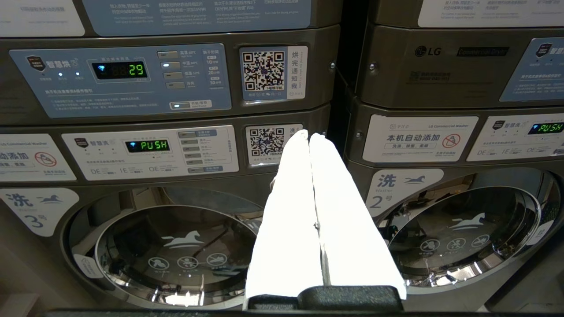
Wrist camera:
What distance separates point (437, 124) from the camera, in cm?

52.2 centimetres

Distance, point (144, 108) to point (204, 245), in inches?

15.8 inches

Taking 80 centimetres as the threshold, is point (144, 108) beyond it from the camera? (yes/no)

no

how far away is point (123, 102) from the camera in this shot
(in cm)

43.8 centimetres

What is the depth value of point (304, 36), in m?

0.411 metres

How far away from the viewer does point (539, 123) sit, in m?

0.535 metres

